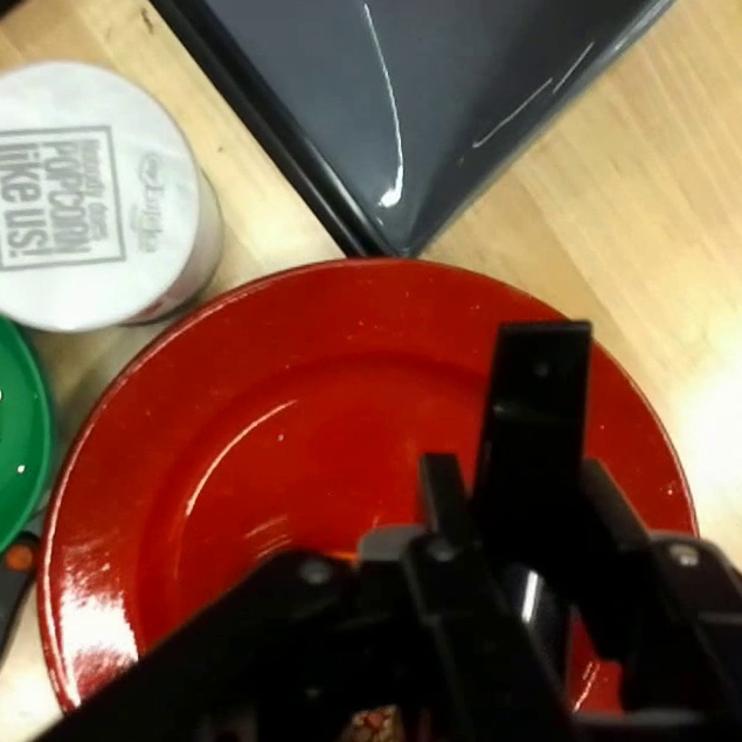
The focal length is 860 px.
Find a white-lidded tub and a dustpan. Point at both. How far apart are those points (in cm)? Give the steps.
White-lidded tub: pixel (69, 199), depth ≈ 25.2 cm
Dustpan: pixel (420, 94), depth ≈ 33.3 cm
Offset across the image ≈ 12.5 cm
Depth offset = 33.3 - 25.2 = 8.1 cm
Distance = sqrt(offset across the image^2 + depth offset^2) = sqrt(12.5^2 + 8.1^2) = 14.9 cm
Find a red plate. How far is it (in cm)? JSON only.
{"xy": [314, 444], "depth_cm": 34.6}
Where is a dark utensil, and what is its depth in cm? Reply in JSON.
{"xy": [542, 380], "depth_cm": 15.6}
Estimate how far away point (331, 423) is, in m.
0.345
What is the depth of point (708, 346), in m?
0.360
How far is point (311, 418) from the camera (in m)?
0.344
